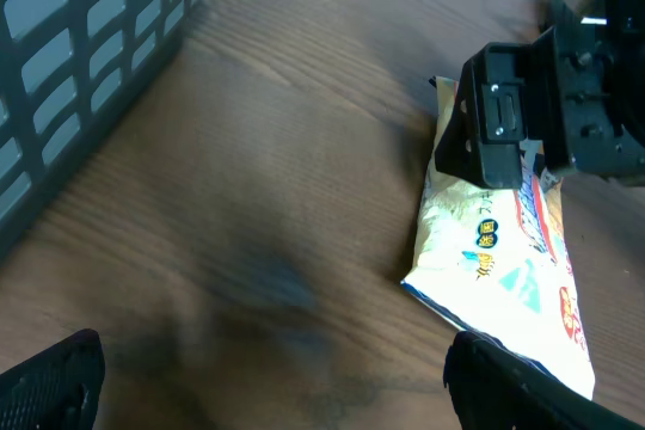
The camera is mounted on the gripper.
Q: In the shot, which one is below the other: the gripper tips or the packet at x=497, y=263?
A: The gripper tips appear below the packet at x=497, y=263 in the shot.
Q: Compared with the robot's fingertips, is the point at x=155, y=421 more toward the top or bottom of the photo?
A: The point at x=155, y=421 is nearer the bottom of the photo than the robot's fingertips.
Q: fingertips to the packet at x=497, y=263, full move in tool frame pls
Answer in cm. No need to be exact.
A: The gripper should go 12 cm to the right, 4 cm down and 10 cm forward.
